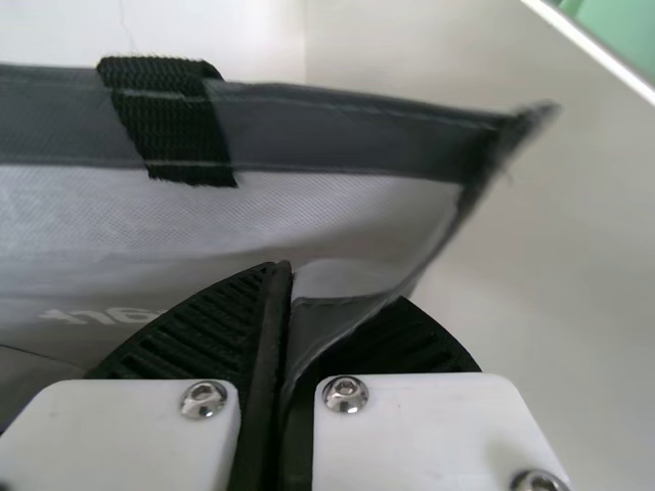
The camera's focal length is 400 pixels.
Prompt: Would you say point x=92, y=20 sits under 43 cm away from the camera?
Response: Yes.

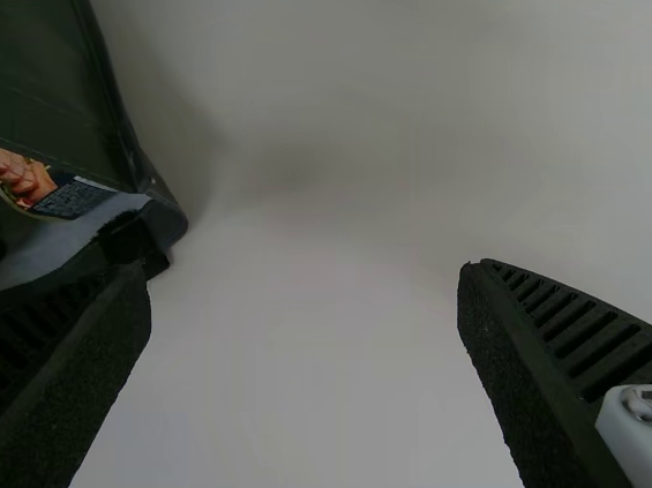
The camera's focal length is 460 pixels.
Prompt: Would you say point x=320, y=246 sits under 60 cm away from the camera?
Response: Yes.

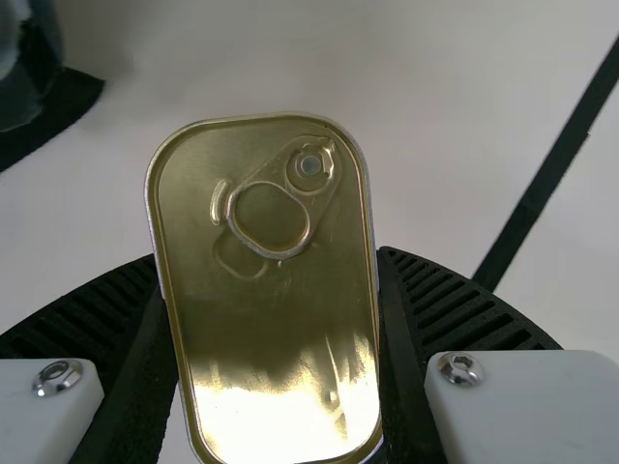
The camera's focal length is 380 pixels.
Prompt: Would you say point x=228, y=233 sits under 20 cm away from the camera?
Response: Yes.

